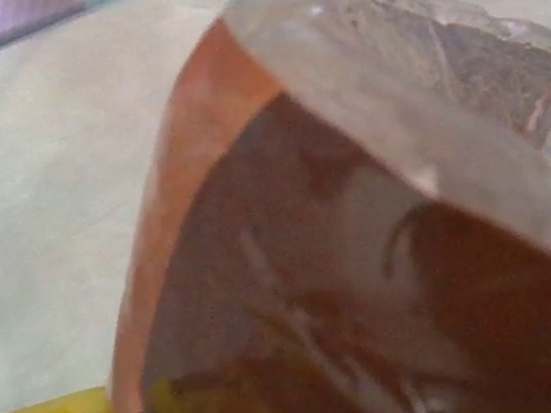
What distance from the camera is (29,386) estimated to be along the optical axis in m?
0.386

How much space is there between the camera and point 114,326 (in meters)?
0.378

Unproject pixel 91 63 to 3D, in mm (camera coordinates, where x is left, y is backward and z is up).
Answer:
(125, -440, 98)

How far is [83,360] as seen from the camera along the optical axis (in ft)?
1.242

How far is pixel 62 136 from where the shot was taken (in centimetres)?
43.0

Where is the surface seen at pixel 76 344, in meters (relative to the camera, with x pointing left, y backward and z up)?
(0.115, -0.383, -0.080)

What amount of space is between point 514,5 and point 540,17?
0.054 ft

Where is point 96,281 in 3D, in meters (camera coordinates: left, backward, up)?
(0.106, -0.390, -0.044)

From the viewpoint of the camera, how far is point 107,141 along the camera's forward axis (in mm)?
417

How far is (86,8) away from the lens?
1.535 ft

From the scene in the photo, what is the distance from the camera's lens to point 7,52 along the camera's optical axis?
471mm

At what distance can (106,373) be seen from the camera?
1.219 ft

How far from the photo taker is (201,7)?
0.423 meters
